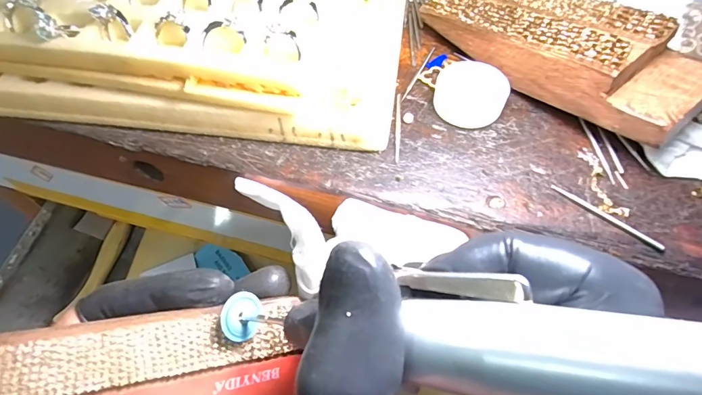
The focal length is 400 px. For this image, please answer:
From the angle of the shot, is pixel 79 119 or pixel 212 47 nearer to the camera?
pixel 212 47

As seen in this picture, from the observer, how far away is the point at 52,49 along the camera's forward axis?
0.571ft

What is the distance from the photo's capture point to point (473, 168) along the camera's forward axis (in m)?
0.174

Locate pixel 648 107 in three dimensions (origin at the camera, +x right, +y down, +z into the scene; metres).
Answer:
(0.115, -0.035, 0.154)

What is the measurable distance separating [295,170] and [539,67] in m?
0.117

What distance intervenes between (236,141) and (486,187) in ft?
0.376

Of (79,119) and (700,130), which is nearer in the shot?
(700,130)

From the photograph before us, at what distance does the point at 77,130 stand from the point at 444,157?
0.177 meters

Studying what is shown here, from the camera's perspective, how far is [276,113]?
173 millimetres

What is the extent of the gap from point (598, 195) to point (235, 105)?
15.7 cm

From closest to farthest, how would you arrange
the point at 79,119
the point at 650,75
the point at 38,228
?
the point at 650,75, the point at 79,119, the point at 38,228

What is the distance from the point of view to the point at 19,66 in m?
0.189

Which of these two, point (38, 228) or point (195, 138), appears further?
point (38, 228)

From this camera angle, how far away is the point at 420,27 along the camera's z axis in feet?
0.746

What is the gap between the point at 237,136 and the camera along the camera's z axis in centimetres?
18.7

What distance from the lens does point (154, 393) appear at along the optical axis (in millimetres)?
141

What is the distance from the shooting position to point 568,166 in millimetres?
173

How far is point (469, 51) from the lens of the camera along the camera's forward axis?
0.663 ft

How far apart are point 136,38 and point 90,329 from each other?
120 mm

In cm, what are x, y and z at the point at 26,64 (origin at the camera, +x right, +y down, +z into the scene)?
(-15.1, -6.2, 18.6)

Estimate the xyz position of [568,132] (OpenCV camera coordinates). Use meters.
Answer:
(0.100, -0.030, 0.183)

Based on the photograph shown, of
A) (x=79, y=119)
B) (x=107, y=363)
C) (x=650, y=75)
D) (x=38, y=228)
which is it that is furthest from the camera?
(x=38, y=228)
